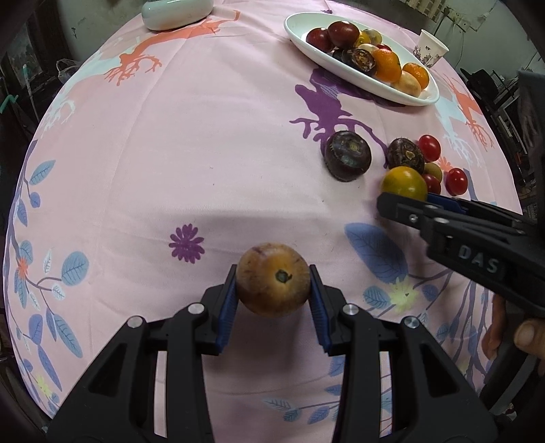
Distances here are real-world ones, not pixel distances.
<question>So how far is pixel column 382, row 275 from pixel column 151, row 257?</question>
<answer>Roughly 176 mm</answer>
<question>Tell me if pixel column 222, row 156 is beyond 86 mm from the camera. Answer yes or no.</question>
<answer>Yes</answer>
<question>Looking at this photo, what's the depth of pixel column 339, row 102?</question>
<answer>Roughly 191 mm</answer>
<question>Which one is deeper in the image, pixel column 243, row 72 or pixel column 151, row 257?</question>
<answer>Pixel column 243, row 72</answer>
